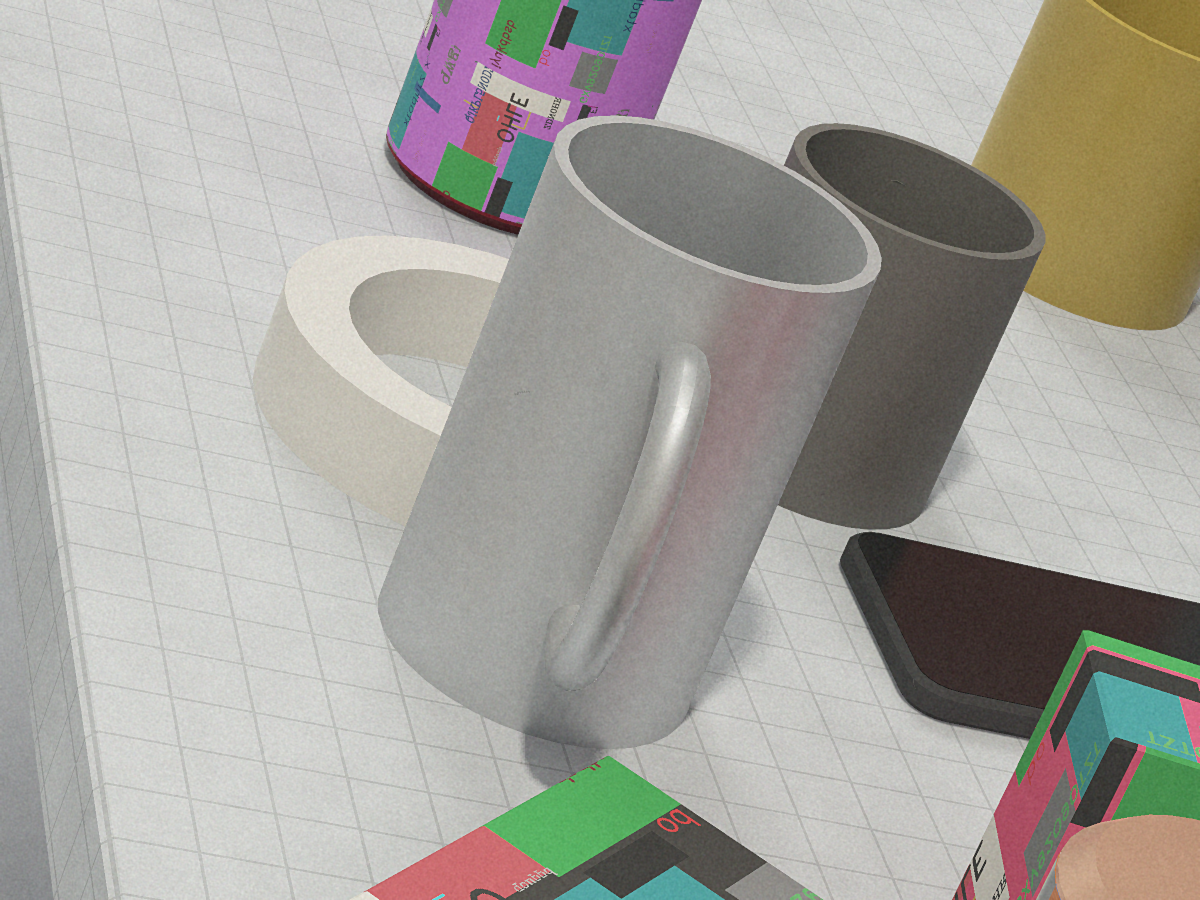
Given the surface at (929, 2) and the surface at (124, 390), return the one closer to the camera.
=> surface at (124, 390)
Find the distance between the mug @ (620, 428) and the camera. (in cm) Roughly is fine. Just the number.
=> 75
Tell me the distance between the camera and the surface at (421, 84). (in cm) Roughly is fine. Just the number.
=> 100
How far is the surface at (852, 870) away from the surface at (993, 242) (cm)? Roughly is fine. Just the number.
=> 21
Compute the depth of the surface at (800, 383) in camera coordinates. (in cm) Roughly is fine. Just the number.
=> 75
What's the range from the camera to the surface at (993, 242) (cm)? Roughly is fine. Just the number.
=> 93
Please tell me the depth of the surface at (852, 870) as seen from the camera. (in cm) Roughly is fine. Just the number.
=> 78
